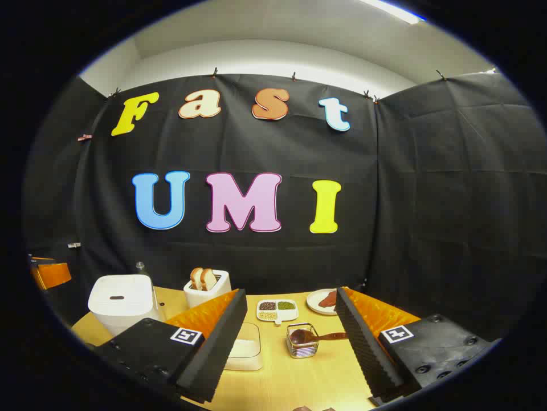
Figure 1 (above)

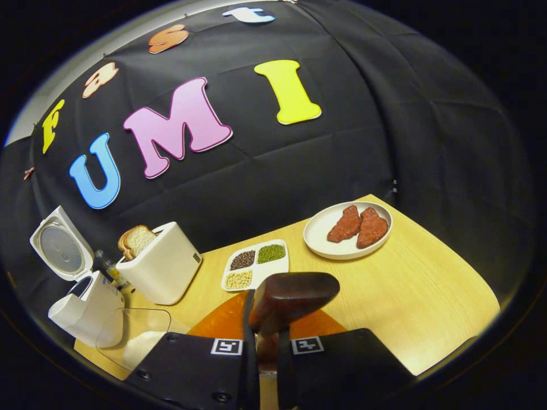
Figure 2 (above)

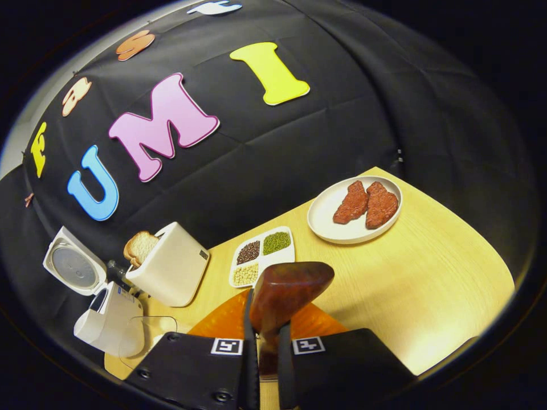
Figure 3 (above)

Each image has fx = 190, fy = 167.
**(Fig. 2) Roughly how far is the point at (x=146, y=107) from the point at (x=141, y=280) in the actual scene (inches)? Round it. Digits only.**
25

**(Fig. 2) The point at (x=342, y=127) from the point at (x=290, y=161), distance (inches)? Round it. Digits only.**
9

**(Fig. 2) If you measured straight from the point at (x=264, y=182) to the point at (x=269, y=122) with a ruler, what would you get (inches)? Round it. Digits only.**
9

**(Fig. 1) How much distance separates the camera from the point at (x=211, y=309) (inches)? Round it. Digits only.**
4

